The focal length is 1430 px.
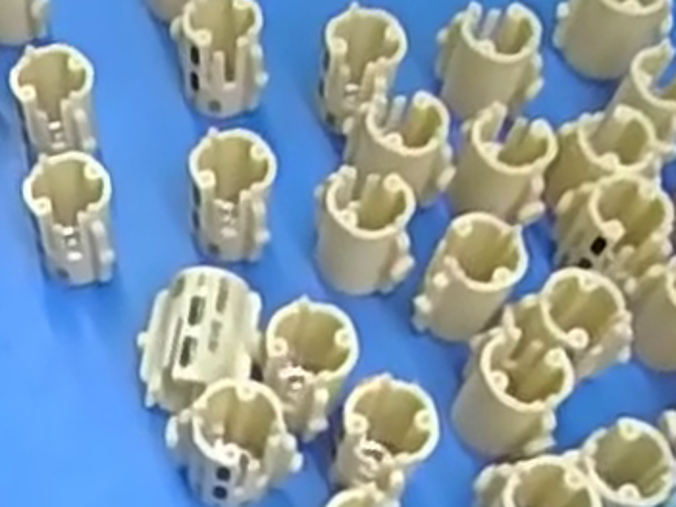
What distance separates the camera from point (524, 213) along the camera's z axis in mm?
252

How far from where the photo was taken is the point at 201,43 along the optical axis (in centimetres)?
25.2

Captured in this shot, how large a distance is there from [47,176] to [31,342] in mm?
31

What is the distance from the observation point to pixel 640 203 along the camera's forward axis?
0.249m

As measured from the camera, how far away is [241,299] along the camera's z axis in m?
0.236

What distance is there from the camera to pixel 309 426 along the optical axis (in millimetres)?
226

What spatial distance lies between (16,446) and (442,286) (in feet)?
0.245

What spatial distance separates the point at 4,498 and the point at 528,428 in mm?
84

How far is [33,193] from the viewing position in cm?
23.1

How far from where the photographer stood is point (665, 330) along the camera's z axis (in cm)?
24.5

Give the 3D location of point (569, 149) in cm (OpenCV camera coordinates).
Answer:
(4.0, -1.8, 25.4)

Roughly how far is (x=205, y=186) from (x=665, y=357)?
3.25 inches

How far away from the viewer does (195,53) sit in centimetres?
25.4

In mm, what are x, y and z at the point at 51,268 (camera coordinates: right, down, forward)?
(-49, 3, 242)

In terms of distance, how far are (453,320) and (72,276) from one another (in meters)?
0.065

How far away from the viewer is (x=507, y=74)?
0.857 feet

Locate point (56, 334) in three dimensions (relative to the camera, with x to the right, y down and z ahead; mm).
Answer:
(-49, 14, 246)
